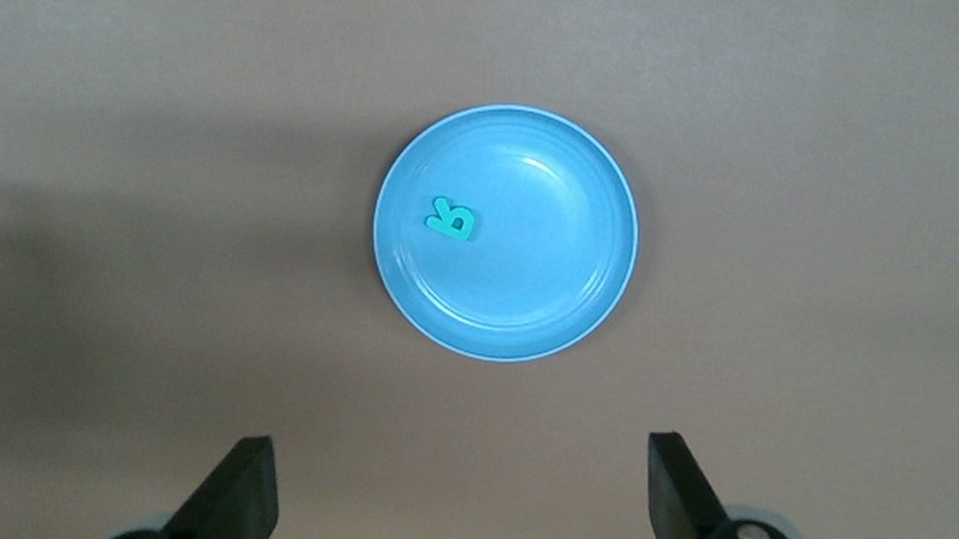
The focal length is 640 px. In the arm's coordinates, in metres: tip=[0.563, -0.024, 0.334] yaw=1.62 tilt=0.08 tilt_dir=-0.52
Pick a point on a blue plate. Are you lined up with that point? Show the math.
Blue plate: pixel (507, 210)
Where the gripper would land: (504, 212)
Offset right in the image ≈ 0.001 m
Offset up in the image ≈ 0.001 m
Image right, in the arm's axes = (cos(yaw), sin(yaw)) = (cos(1.62), sin(1.62)) = (-0.049, 0.999)
Image up, in the arm's axes = (-sin(yaw), cos(yaw)) = (-0.999, -0.049)
Move = offset right * image right + offset up * image up = 0.001 * (-0.049, 0.999) + 0.001 * (-0.999, -0.049) = (-0.001, 0.001) m
Goal = tip + move = (0.563, -0.024) + (-0.001, 0.001) = (0.562, -0.023) m
Length of the move = sqrt((-0.001)^2 + 0.001^2) = 0.001 m
Lined up (within 0.02 m)? 0.001 < 0.02, so yes
